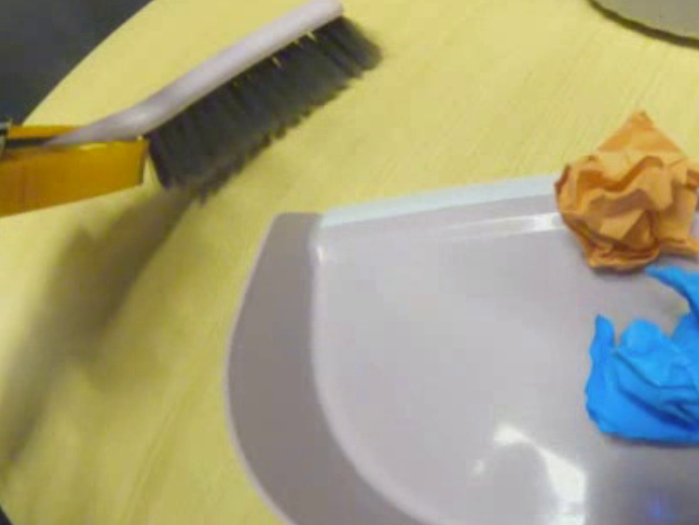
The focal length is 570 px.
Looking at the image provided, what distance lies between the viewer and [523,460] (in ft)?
0.49

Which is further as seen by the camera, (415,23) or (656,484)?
(415,23)

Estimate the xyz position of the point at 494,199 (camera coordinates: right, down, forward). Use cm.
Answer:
(4.8, -2.6, 19.1)

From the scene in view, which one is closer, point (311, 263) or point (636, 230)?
point (636, 230)

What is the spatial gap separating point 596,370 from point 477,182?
0.12 m

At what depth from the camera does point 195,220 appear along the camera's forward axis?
312 millimetres

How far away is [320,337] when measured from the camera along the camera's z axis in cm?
20.0

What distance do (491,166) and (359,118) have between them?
3.59 inches

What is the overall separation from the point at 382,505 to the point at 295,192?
0.18m

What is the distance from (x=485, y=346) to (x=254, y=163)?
0.641 ft

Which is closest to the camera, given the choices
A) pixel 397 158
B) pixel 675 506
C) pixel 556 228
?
pixel 675 506

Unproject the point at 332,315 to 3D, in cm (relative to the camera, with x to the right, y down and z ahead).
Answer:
(-0.6, 2.1, 20.3)

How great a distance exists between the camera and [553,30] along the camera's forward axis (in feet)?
0.92

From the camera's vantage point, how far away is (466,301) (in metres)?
0.18

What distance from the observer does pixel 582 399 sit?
15.1cm

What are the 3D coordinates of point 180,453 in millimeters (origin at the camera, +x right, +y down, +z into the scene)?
(-80, 88, 233)

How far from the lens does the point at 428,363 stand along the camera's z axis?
0.18 m

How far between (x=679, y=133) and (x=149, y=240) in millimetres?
281

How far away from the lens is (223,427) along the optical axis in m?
0.23

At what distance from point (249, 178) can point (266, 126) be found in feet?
0.11

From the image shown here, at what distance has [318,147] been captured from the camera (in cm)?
29.8

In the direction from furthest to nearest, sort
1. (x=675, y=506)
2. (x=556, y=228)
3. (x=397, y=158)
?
(x=397, y=158), (x=556, y=228), (x=675, y=506)

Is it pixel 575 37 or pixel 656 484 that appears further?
pixel 575 37
